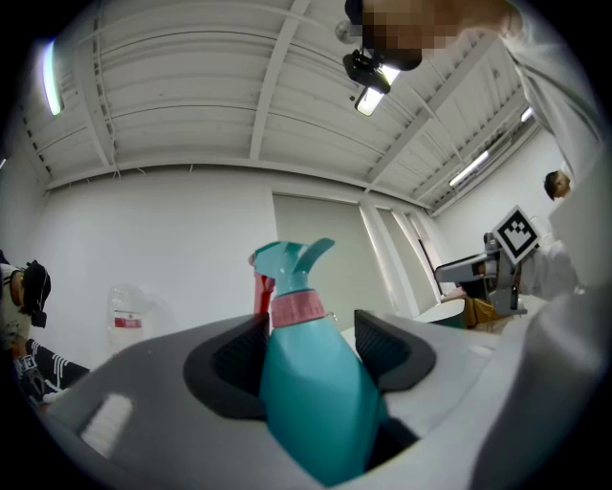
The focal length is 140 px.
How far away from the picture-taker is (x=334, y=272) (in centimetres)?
152.3

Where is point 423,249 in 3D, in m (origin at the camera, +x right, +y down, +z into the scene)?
(2.441, 0.121, 2.582)

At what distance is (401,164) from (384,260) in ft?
5.688

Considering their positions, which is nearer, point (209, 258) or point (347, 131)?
point (209, 258)

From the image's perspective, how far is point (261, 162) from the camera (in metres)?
1.495

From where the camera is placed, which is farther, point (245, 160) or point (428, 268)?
point (428, 268)

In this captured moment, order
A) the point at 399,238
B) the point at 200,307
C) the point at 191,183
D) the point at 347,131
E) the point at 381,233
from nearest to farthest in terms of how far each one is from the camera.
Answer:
the point at 200,307 → the point at 191,183 → the point at 347,131 → the point at 381,233 → the point at 399,238

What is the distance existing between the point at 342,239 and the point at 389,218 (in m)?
1.444

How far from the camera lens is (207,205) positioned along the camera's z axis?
1.189 metres

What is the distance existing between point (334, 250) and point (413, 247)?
180.0 cm

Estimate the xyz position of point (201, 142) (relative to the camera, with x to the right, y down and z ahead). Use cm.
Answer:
(-117.8, -112.6, 118.8)

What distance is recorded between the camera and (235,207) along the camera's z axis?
1301 mm

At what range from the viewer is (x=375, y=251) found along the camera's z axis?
1.959 m

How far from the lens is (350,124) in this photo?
4.724 ft

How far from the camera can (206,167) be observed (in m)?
1.406

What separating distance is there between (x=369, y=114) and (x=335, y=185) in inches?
46.29

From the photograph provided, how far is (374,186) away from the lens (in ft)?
7.320

